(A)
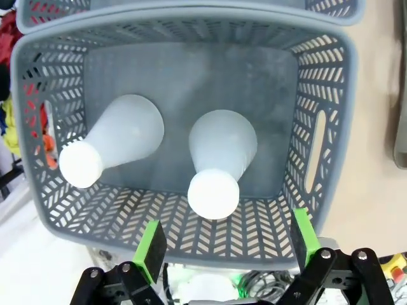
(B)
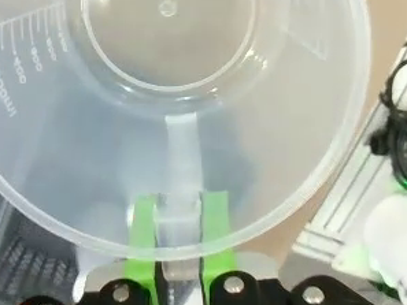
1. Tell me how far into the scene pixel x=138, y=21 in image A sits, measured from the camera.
150 mm
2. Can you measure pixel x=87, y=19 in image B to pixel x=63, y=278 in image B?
542 mm
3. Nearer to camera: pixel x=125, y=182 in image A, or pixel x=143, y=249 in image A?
pixel x=143, y=249 in image A
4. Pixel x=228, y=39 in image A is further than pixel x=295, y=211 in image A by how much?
97 mm
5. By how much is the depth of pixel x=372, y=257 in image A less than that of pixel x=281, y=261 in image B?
623 mm
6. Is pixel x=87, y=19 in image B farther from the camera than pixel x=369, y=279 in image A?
yes
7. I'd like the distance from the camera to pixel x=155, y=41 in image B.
189 mm
